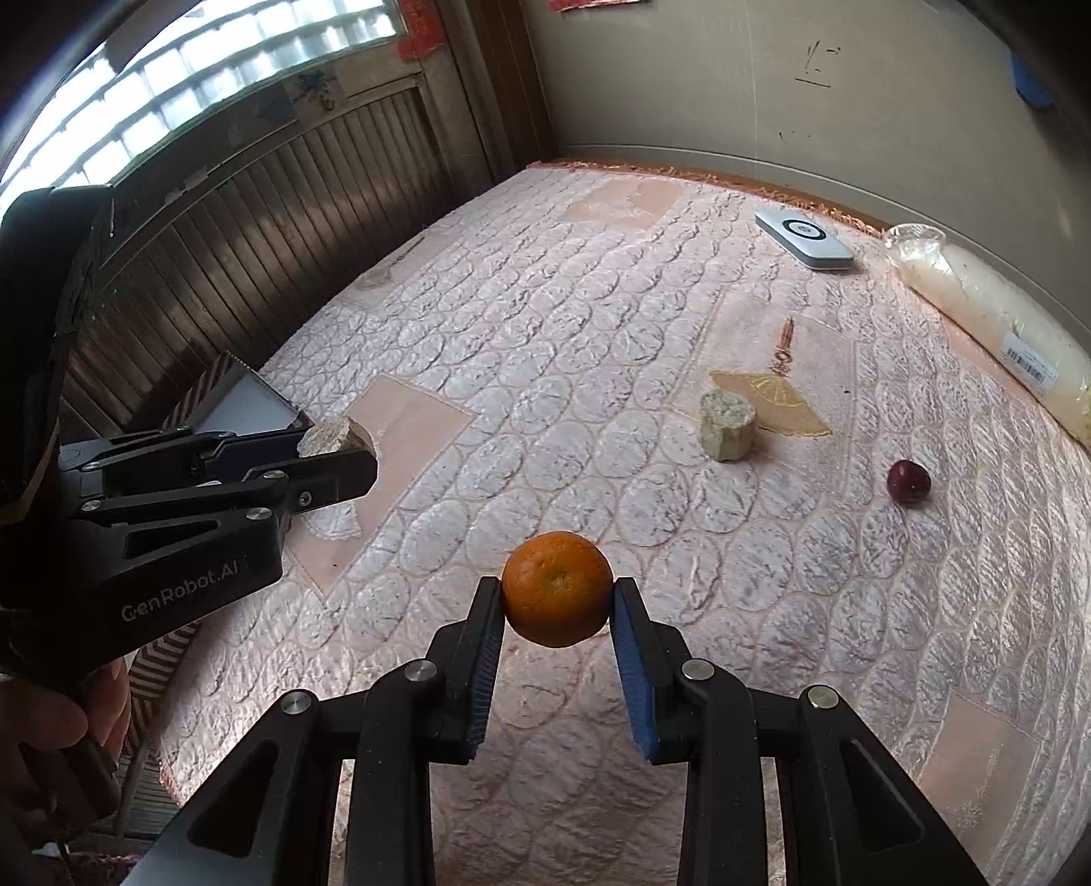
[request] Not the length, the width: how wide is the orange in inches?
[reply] 1.2 inches.
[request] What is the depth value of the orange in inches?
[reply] 4.4 inches.
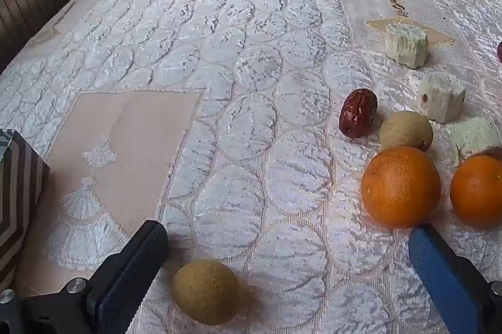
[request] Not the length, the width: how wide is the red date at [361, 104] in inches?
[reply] 0.6 inches.
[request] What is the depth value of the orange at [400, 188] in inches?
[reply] 3.9 inches.
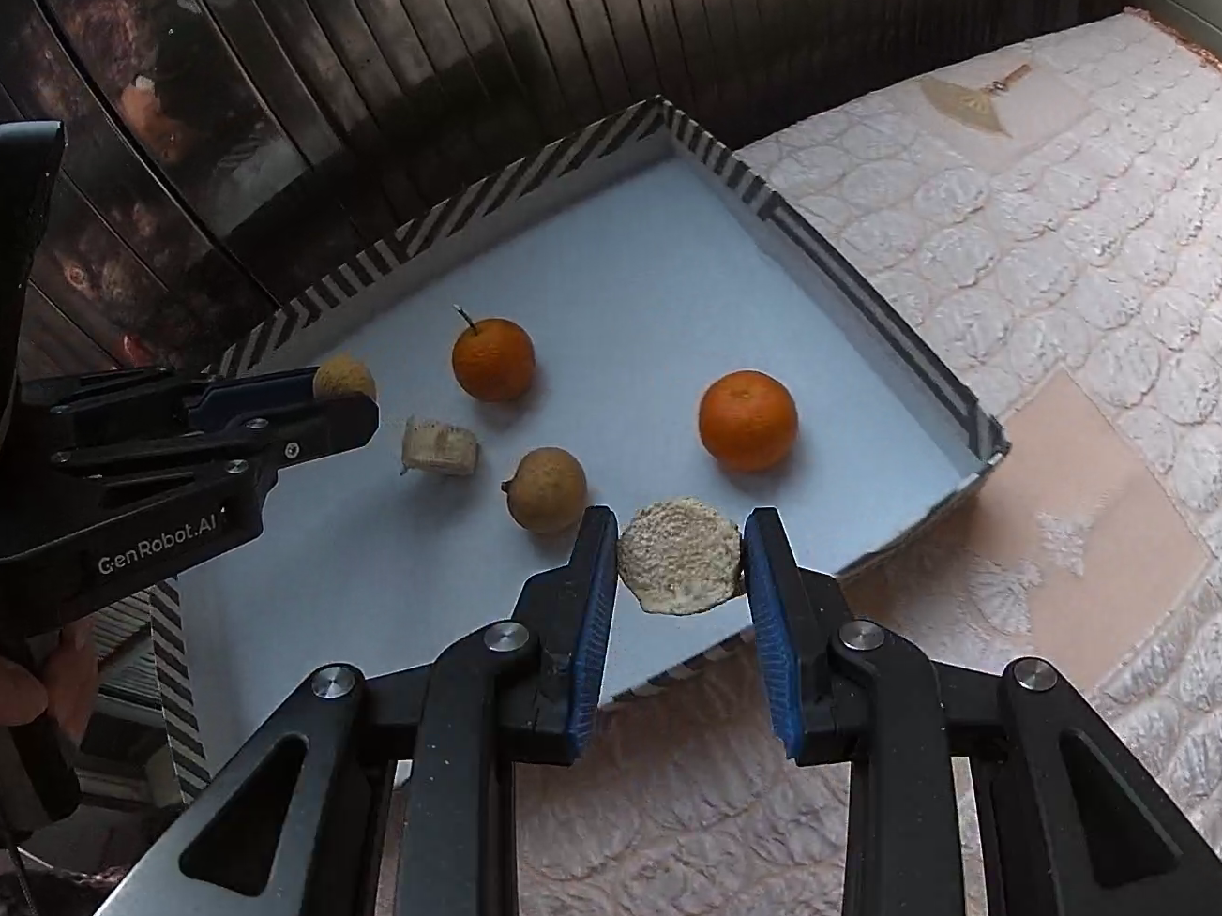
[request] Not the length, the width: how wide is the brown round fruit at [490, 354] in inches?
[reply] 1.2 inches.
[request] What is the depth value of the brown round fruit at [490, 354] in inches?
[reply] 8.1 inches.
